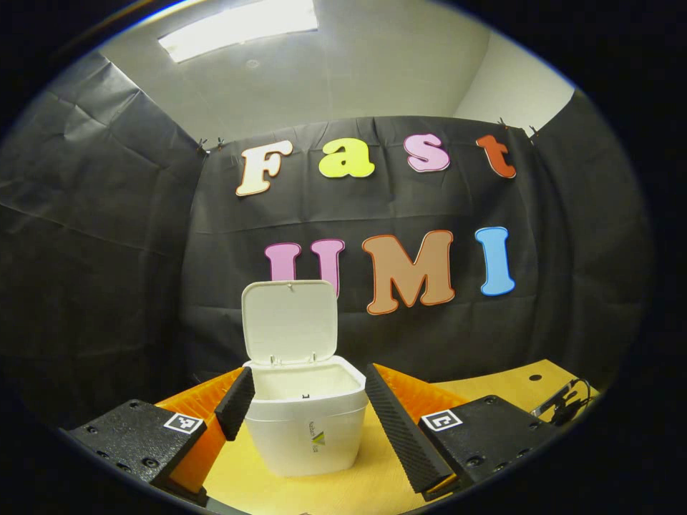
**Estimate the distance between the camera and the point at (x=366, y=203).**
Somewhere near 83.1 cm.

**Find the bin. Give the pixel, then the depth in centimeters.**
(x=308, y=425), 24.7 cm

